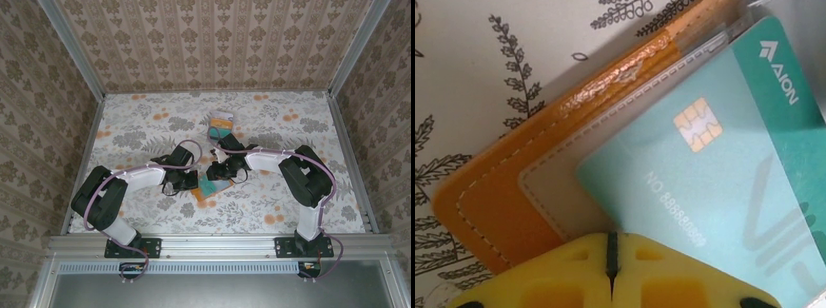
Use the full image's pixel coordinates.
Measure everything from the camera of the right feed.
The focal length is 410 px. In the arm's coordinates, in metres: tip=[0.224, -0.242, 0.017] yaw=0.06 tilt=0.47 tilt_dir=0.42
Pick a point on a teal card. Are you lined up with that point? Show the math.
Teal card: at (726, 168)
Where the gripper would land: (601, 242)
Gap right in the picture: about 0.027 m
Gap up in the picture: about 0.017 m
Picture right, in the arm's axes = (cos(yaw), sin(yaw)) = (cos(0.06), sin(0.06)) = (0.998, 0.060)
Picture up, in the arm's axes = (-sin(yaw), cos(yaw)) = (-0.060, 0.998)
Move = gap right * picture right + gap up * picture up = 0.027 * (0.998, 0.060) + 0.017 * (-0.060, 0.998) = (0.026, 0.019) m
Target = tip + move = (0.224, -0.242) + (0.026, 0.019) = (0.250, -0.223) m
Distance to move = sqrt(0.026^2 + 0.019^2) = 0.032 m
Lined up (within 0.02 m)? 0.032 >= 0.02, so no
